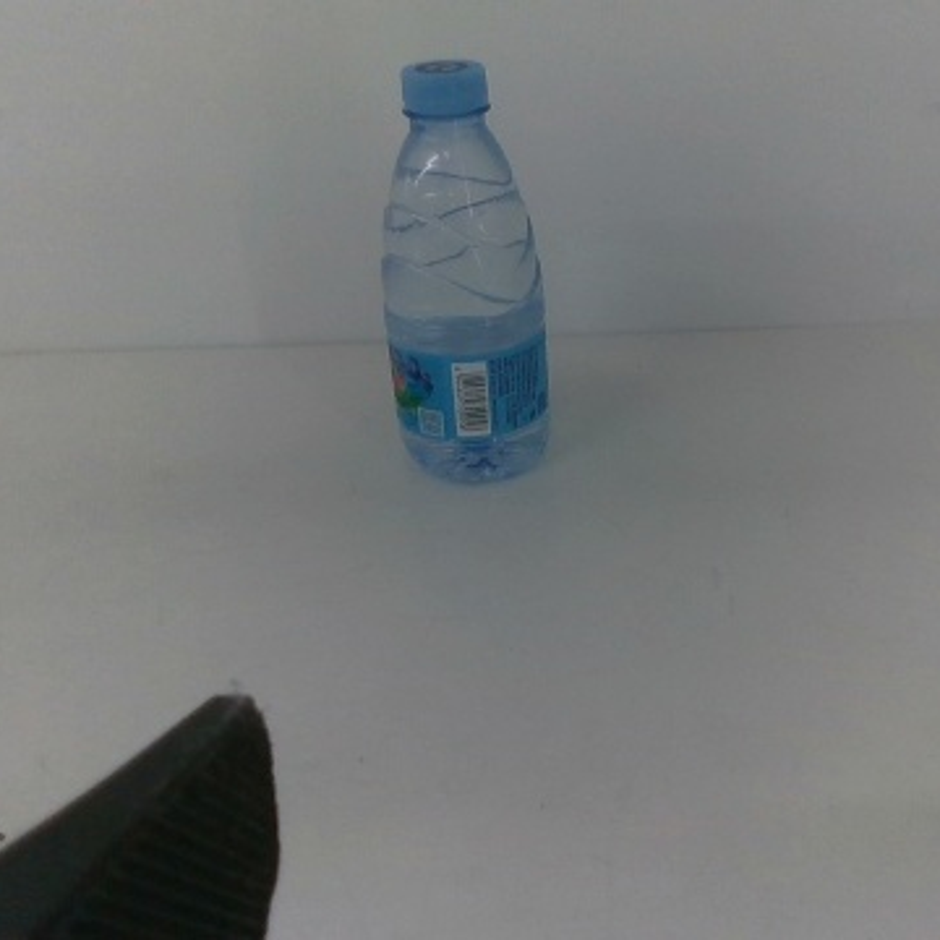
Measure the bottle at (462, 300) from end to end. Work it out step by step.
Actual span ≈ 16.6 cm
Edge pixels: (435, 64), (484, 479)
Apparent span = √((484 - 435)² + (479 - 64)²) = 418 px
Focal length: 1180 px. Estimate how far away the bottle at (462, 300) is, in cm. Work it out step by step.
Distance = focal length × actual span / apparent span = 1180 × 16.6 / 418 = 46.9 cm
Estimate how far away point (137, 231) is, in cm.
60.6
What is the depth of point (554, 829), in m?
0.333
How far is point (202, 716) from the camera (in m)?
0.111
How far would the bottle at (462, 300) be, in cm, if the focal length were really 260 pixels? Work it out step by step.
Distance = focal length × actual span / apparent span = 260 × 16.6 / 418 = 10.3 cm
